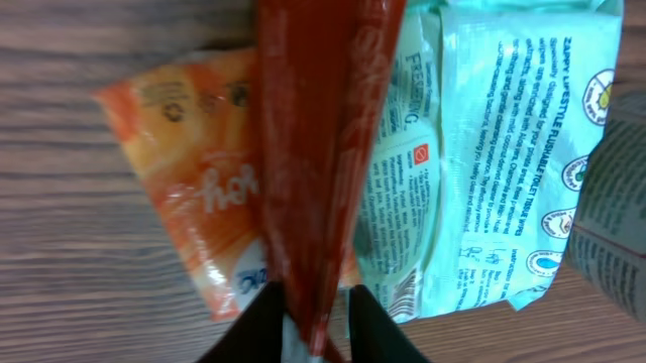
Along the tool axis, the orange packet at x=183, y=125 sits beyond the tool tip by 0.2in.
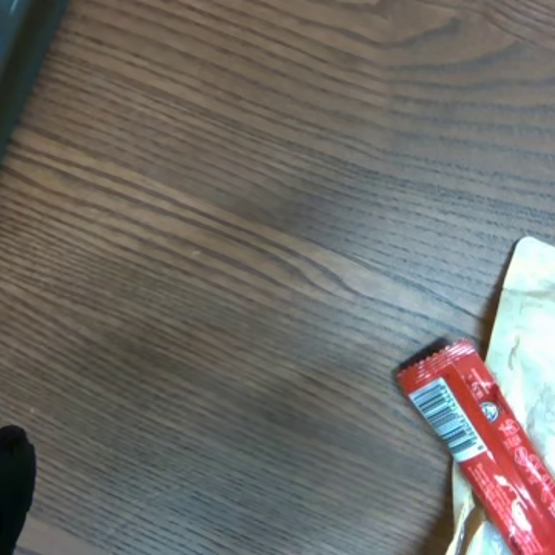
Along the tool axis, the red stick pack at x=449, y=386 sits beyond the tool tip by 3.7in.
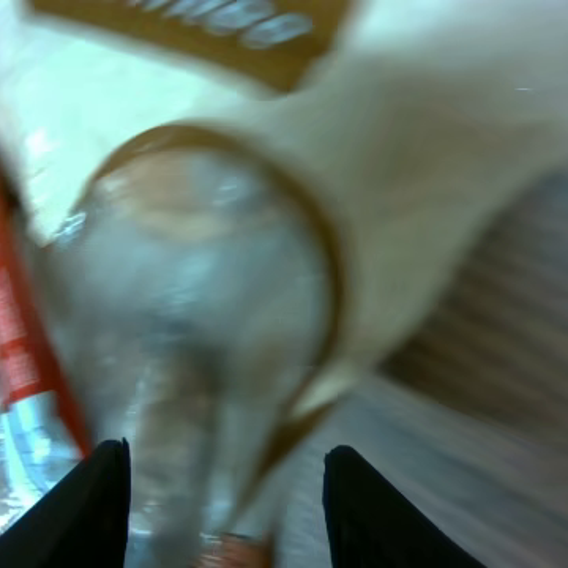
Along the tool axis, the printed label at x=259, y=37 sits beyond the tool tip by 1.2in.
